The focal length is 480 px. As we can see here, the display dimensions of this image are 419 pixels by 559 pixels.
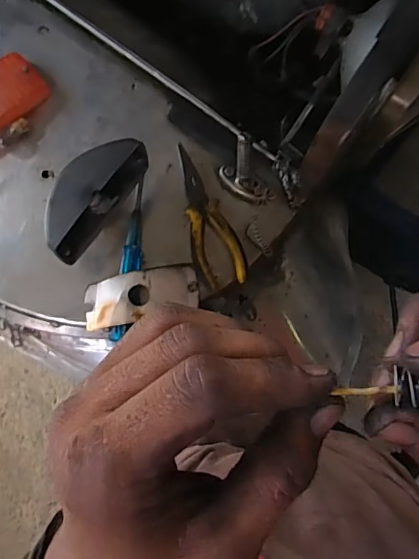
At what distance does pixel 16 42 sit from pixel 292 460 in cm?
61.3

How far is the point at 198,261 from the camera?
1.692 ft

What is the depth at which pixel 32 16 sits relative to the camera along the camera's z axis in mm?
585

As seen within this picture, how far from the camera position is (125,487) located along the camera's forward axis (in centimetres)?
14.5

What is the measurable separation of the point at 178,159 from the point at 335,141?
18.5cm

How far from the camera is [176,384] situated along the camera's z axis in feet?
0.48

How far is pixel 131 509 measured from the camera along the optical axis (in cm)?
14.7

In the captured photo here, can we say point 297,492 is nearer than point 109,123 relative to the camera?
Yes

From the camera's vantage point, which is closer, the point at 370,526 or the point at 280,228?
the point at 370,526

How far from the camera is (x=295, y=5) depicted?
0.57m

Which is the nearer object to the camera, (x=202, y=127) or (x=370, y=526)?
(x=370, y=526)

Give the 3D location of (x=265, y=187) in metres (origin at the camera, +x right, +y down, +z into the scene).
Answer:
(0.064, -0.106, 0.552)

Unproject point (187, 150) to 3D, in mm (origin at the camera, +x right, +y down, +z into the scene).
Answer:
(-26, -148, 548)

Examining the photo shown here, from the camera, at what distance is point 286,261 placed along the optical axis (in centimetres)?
62.3

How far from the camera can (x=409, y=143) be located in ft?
4.39

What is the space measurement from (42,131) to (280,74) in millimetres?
314

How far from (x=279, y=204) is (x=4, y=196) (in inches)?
12.44

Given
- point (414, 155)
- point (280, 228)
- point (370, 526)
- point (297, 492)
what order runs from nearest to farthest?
point (297, 492) → point (370, 526) → point (280, 228) → point (414, 155)

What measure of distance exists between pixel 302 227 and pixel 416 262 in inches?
11.66

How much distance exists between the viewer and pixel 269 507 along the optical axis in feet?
0.52

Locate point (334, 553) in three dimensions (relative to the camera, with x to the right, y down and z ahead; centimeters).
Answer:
(8.6, 18.8, 32.8)

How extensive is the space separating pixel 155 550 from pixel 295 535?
0.732 feet

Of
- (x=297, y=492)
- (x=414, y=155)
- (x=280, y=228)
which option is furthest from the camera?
(x=414, y=155)
